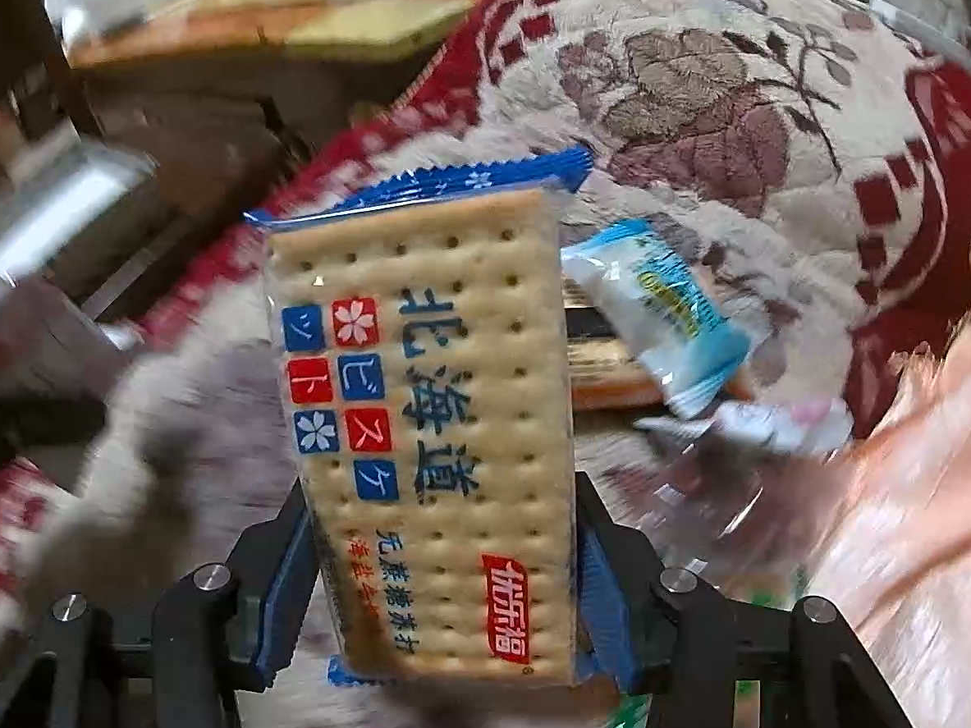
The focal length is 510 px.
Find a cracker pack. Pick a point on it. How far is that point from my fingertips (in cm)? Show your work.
Where the fingertips would meet: pixel (447, 503), depth ≈ 12.9 cm
Cracker pack: pixel (433, 435), depth ≈ 9.3 cm
Forward = object depth - fingertip depth = 9.3 - 12.9 = -3.6 cm
Right of the fingertips ≈ -0.3 cm
Down from the fingertips ≈ -2.3 cm
Distance = sqrt(forward^2 + right^2 + down^2) = sqrt((-3.6)^2 + (-0.3)^2 + (-2.3)^2) = 4.3 cm
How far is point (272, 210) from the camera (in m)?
0.296
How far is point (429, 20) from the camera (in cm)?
44.3
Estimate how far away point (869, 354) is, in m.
0.213
